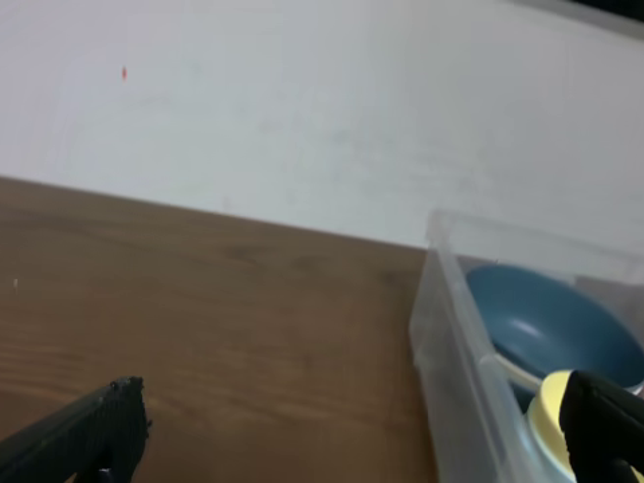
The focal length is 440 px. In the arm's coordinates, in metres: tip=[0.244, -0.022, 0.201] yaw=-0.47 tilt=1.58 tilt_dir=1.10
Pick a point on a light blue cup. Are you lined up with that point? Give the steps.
Light blue cup: at (554, 330)
Spot straight below the gripper: below the picture
Offset right in the picture ≈ 0.258 m
Offset up in the picture ≈ 0.290 m
Picture right, in the arm's axes = (cos(yaw), sin(yaw)) = (cos(-0.47), sin(-0.47)) = (0.892, -0.453)
Picture up, in the arm's axes = (-sin(yaw), cos(yaw)) = (0.453, 0.892)
Move = offset right · picture right + offset up · picture up = 0.258 · (0.892, -0.453) + 0.290 · (0.453, 0.892) = (0.362, 0.142) m
New position = tip + move = (0.244, -0.022) + (0.362, 0.142) = (0.606, 0.120) m
Distance to move = √(0.362² + 0.142²) = 0.389 m
Lined up (within 0.02 m)? 0.389 ≥ 0.02, so no
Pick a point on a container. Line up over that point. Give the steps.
Container: at (486, 451)
Spot straight below the gripper: below the picture
Offset right in the picture ≈ 0.112 m
Offset up in the picture ≈ 0.097 m
Picture right, in the arm's axes = (cos(yaw), sin(yaw)) = (cos(-0.47), sin(-0.47)) = (0.892, -0.453)
Picture up, in the arm's axes = (-sin(yaw), cos(yaw)) = (0.453, 0.892)
Move = offset right · picture right + offset up · picture up = 0.112 · (0.892, -0.453) + 0.097 · (0.453, 0.892) = (0.144, 0.036) m
New position = tip + move = (0.244, -0.022) + (0.144, 0.036) = (0.388, 0.014) m
Distance to move = √(0.144² + 0.036²) = 0.148 m
Lined up before moving (within 0.02 m)? 0.148 ≥ 0.02, so no
